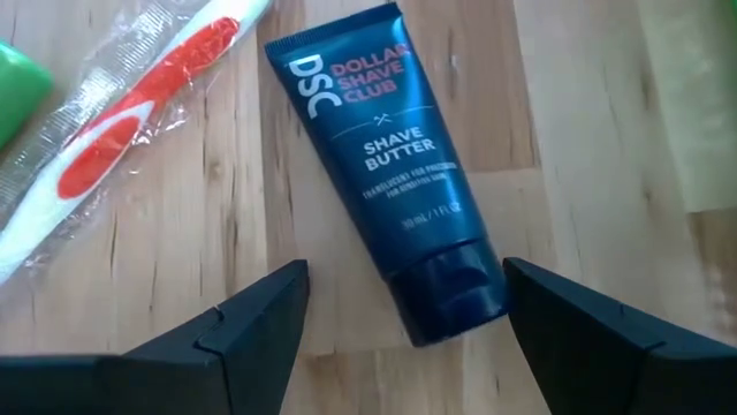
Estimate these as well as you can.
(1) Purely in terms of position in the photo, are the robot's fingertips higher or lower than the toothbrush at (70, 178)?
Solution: lower
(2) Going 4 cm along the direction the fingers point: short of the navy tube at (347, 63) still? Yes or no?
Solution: no
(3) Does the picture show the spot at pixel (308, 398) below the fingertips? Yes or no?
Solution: yes
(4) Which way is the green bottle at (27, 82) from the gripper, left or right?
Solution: left
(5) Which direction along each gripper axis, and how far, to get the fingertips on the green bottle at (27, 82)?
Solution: left: 11 cm, up: 5 cm and forward: 1 cm
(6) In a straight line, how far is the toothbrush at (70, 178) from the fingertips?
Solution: roughly 10 cm
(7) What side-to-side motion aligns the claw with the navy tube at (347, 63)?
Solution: left: 2 cm
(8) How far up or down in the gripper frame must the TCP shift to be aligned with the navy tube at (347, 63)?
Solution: up: 6 cm
